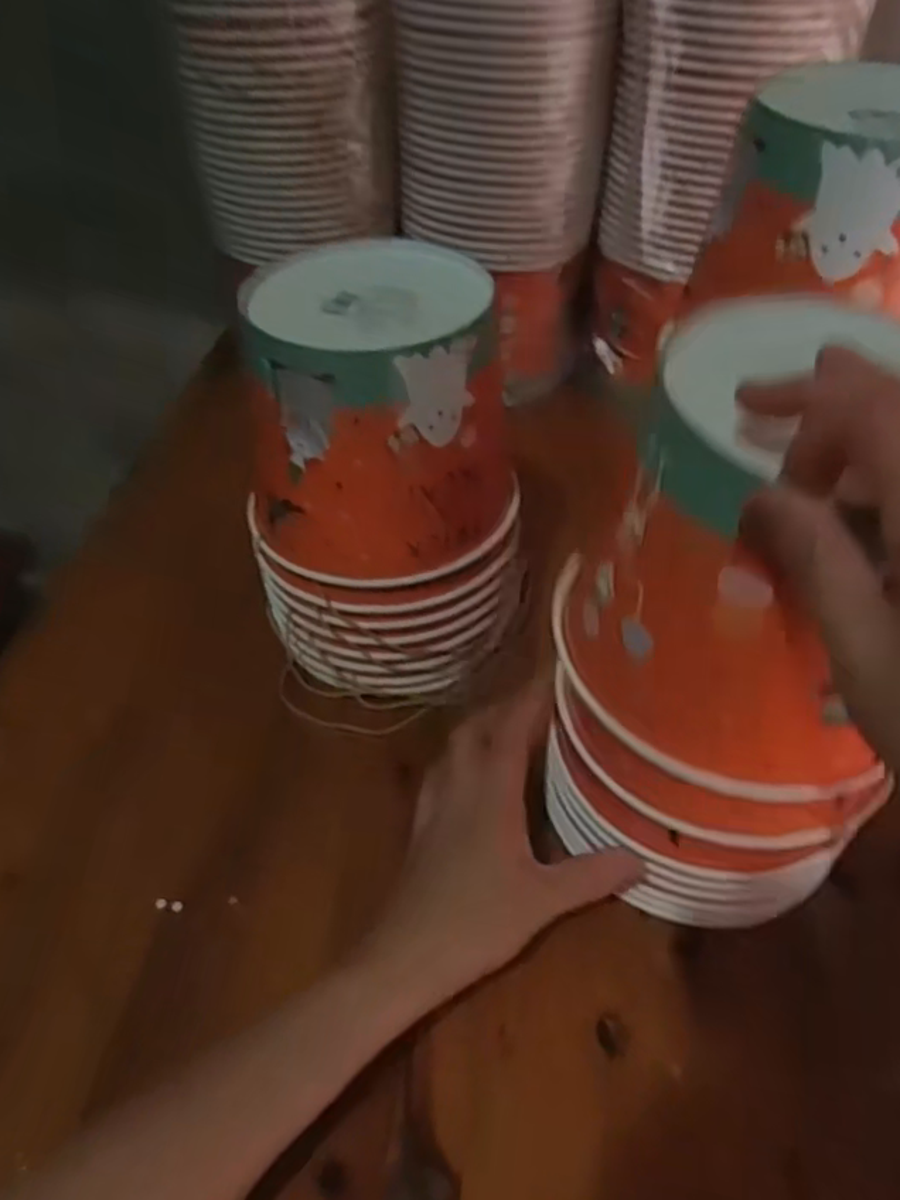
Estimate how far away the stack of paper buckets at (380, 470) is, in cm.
47.8
